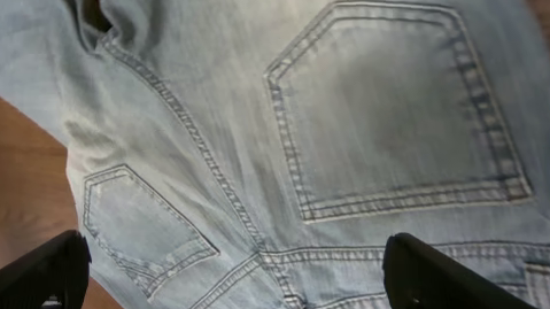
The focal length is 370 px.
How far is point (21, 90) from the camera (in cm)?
36.7
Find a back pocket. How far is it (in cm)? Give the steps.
Pixel: (394, 111)
Edge pixels: (366, 1), (416, 208)
Size in pixels = sqrt((416 - 366)^2 + (208 - 1)^2) = 213 px
Real size: about 13.2 cm
Distance from the camera = focal length * real size / size in pixels = 370 * 13.2 / 213 = 22.9 cm
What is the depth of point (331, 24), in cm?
22.8
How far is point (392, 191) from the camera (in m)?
0.24
